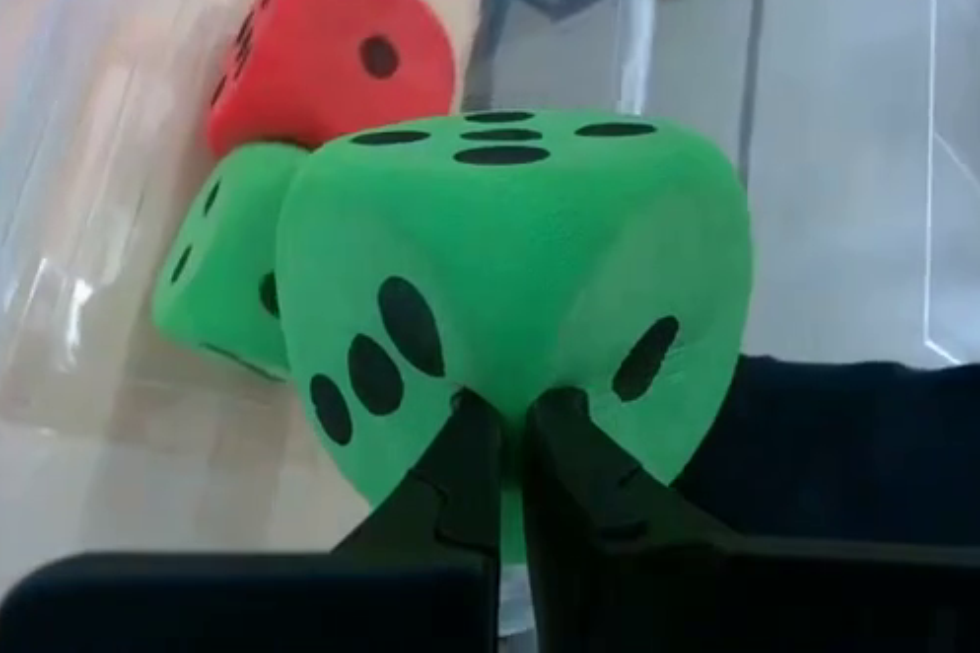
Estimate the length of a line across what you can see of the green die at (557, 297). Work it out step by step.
Actual span ≈ 10.5 cm
Edge pixels: (282, 318), (750, 283)
Span in the image = √((750 − 282)² + (318 − 283)²) = 469 px
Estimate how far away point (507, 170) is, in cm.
11.2
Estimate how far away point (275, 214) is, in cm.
21.9
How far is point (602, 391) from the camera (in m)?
0.114
